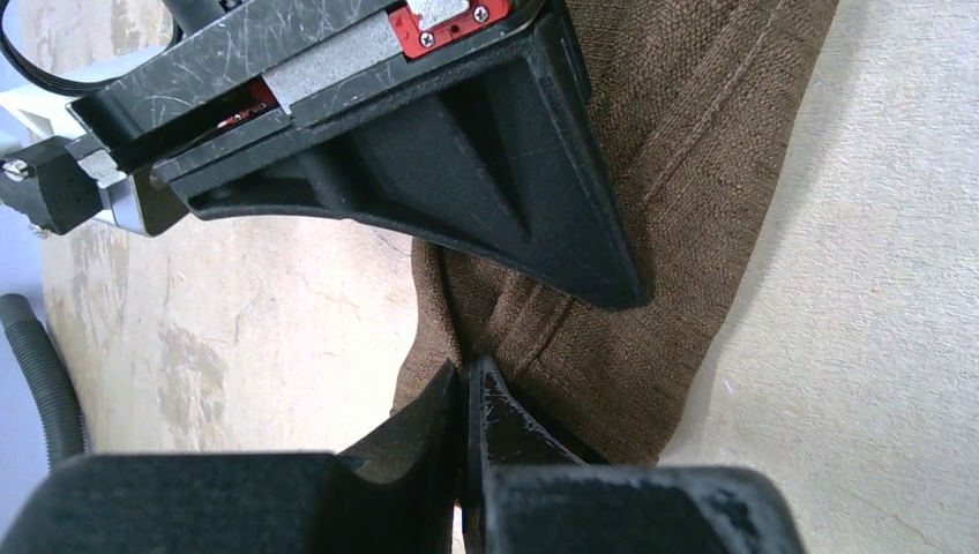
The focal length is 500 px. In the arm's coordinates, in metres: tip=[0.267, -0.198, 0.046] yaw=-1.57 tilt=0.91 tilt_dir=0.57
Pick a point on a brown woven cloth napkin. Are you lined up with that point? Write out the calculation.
Brown woven cloth napkin: at (702, 64)
Where the gripper would land, going straight down: (505, 353)
Offset right in the picture: about 0.058 m
Offset up in the picture: about 0.082 m
Picture right, in the arm's axes = (cos(yaw), sin(yaw)) = (cos(-1.57), sin(-1.57)) = (0.001, -1.000)
Picture up, in the arm's axes = (-sin(yaw), cos(yaw)) = (1.000, 0.001)
Move = offset right * picture right + offset up * picture up = 0.058 * (0.001, -1.000) + 0.082 * (1.000, 0.001) = (0.082, -0.058) m
New position = tip + move = (0.267, -0.198) + (0.082, -0.058) = (0.349, -0.256) m
Length of the move = sqrt(0.082^2 + (-0.058)^2) = 0.100 m
Lined up (within 0.02 m)? 0.100 >= 0.02, so no
